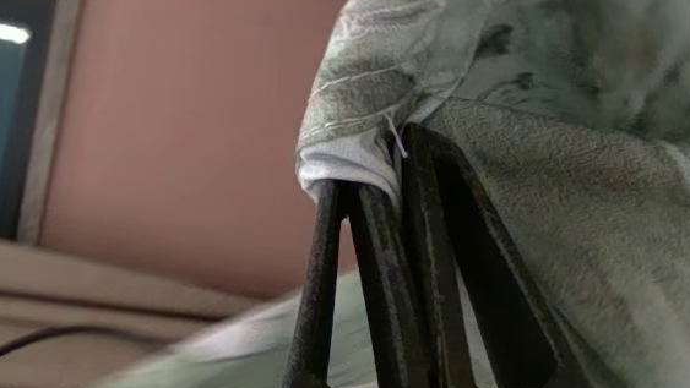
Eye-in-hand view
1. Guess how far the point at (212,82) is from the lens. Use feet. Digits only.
5.3
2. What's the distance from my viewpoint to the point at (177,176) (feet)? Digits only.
5.5
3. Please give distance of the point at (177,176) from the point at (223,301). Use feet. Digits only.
0.9
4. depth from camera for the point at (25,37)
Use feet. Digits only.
5.2
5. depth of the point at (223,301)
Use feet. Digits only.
5.6
